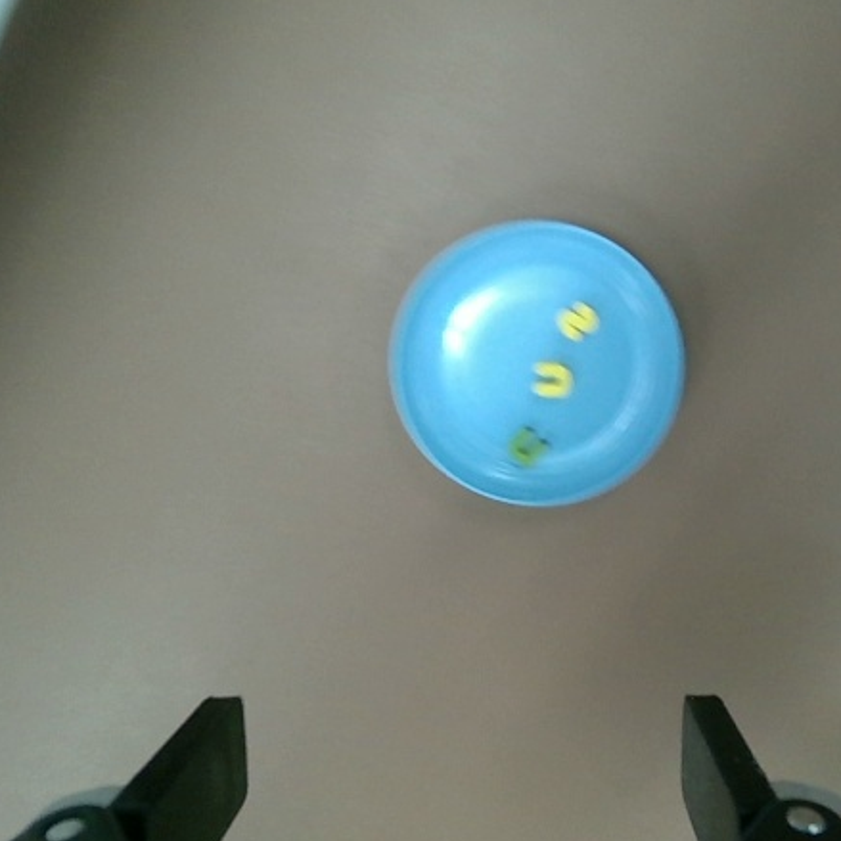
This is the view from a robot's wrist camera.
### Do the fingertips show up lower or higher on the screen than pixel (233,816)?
In the image, the fingertips appear higher than pixel (233,816).

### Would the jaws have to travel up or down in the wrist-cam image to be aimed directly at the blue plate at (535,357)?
Go up to aim at the blue plate at (535,357).

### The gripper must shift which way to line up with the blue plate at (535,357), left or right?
Right!

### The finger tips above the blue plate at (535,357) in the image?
No.

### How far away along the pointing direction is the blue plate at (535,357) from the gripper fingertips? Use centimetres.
Looks like 36.7 centimetres.

